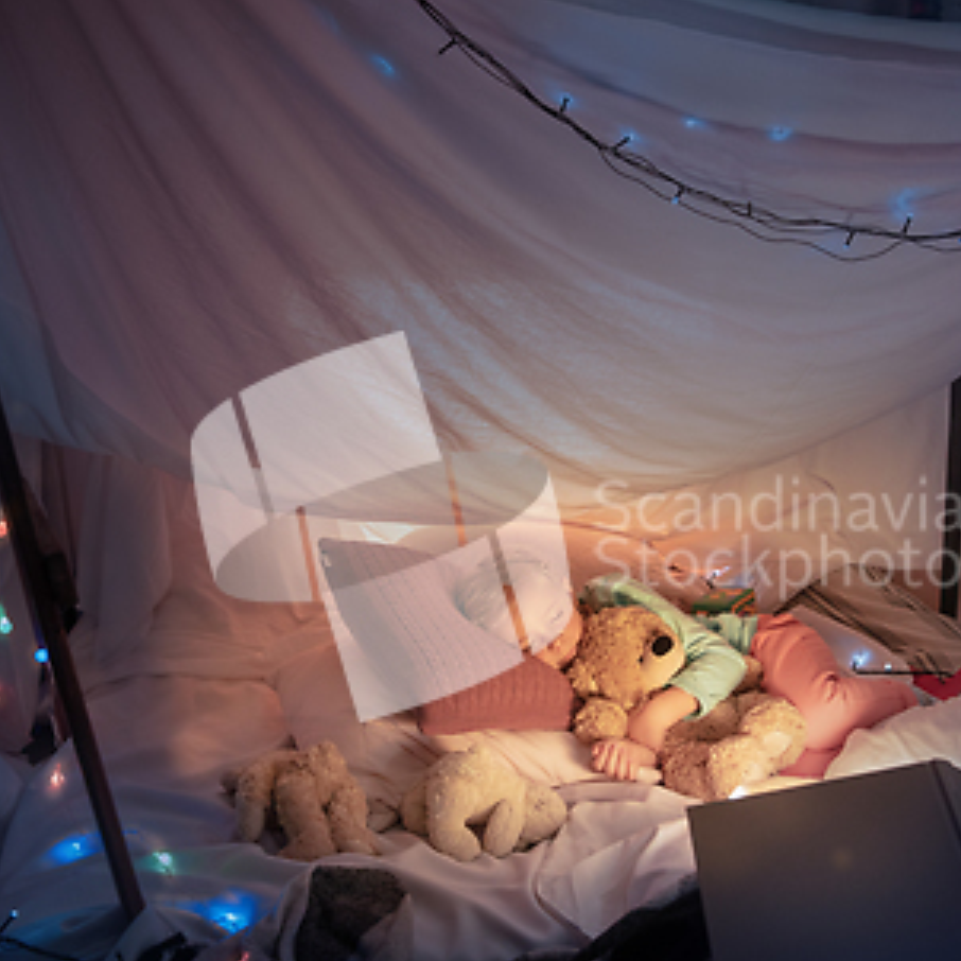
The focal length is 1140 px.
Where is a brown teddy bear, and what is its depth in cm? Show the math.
Pixel: (692, 743)
Edge pixels: (580, 647), (784, 768)
Size in pixels = sqrt((784 - 580)^2 + (768 - 647)^2) = 237 px
Actual size: about 41.7 cm
Distance = focal length * actual size / size in pixels = 1140 * 41.7 / 237 = 200.6 cm
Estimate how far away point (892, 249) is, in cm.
189.1
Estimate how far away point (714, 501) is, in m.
2.640
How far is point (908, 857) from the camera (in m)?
1.152
